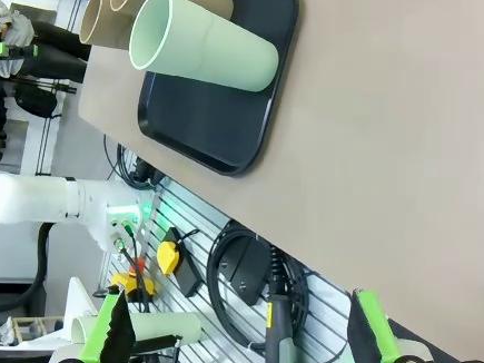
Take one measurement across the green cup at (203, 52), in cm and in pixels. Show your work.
True size: about 7.4 cm
Endpoints: (197, 80), (212, 12)
Size in the image = sqrt((212 - 197)^2 + (80 - 12)^2) = 70 px
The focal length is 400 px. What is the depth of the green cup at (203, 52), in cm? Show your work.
Distance from the camera = focal length * true size / size in the image = 400 * 7.4 / 70 = 42.3 cm
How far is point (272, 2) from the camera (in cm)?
47.7
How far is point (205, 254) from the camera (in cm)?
79.2
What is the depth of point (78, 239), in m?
3.46
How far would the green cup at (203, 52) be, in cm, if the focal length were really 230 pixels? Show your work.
Distance from the camera = focal length * true size / size in the image = 230 * 7.4 / 70 = 24.3 cm
